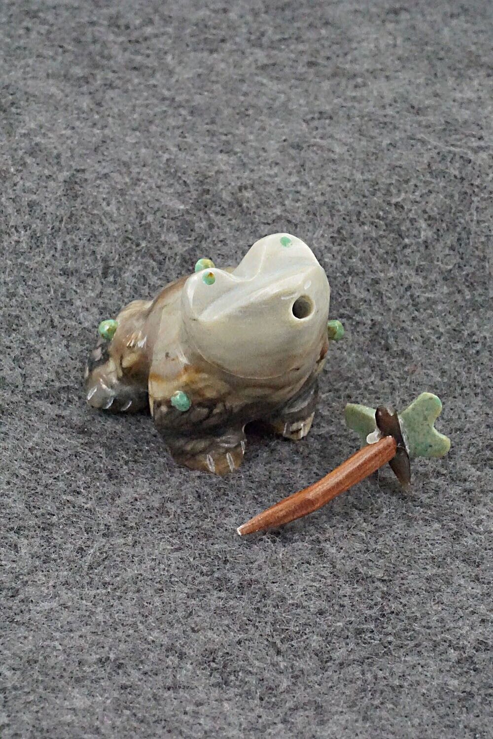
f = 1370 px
Operator: What's your best estimate of how long the wooden stick at 325,487 is?
Robot: 3.2 cm
Operator: I'd like to know the width of the frog figurine at 220,353.
Robot: 3.4 cm
Operator: Looking at this photo, what's the depth of the wooden stick at 325,487?
Robot: 24.1 cm
Operator: How much is the width of the wooden stick at 325,487?
Robot: 0.4 cm
Operator: From this vantage point, how far off is the frog figurine at 220,353?
Robot: 23.9 cm
Operator: Straight-line distance, the frog figurine at 220,353 to the wooden stick at 325,487?
Robot: 3.0 cm
